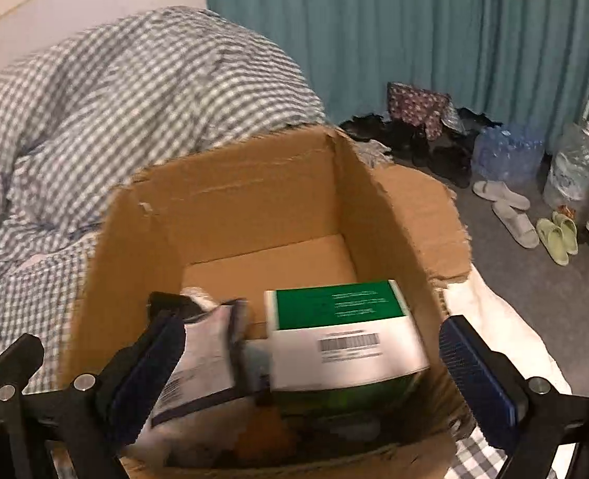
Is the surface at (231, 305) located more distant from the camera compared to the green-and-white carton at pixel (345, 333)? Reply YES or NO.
YES
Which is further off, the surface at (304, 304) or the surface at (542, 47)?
the surface at (542, 47)
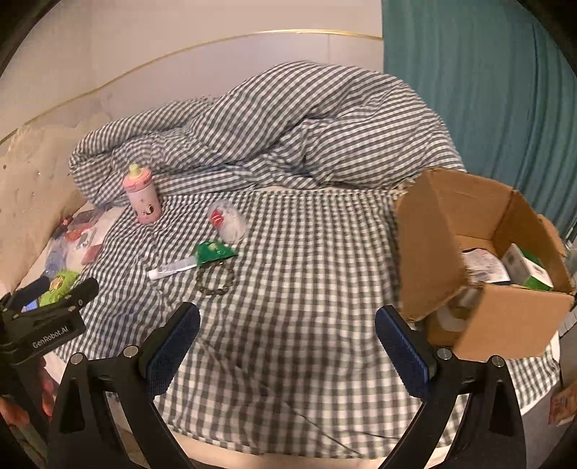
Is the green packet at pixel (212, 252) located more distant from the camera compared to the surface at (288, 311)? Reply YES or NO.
YES
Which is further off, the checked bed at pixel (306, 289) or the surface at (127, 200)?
the surface at (127, 200)
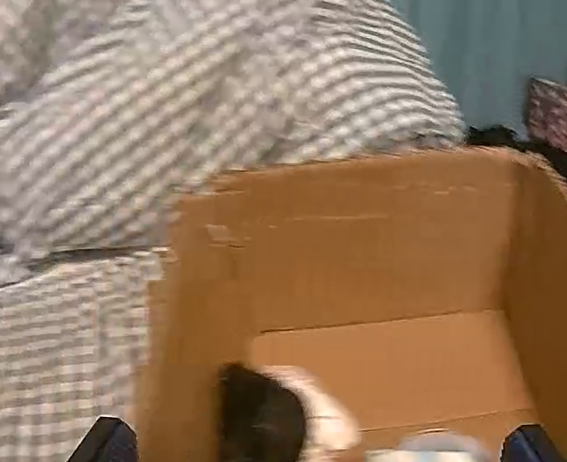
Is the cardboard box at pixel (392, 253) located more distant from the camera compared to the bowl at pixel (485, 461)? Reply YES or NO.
YES
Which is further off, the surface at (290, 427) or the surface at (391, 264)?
the surface at (391, 264)
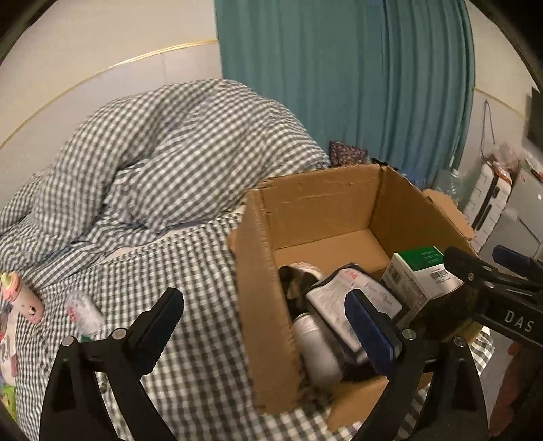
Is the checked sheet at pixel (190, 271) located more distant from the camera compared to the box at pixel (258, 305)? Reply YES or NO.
YES
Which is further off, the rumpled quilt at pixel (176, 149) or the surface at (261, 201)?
the rumpled quilt at pixel (176, 149)
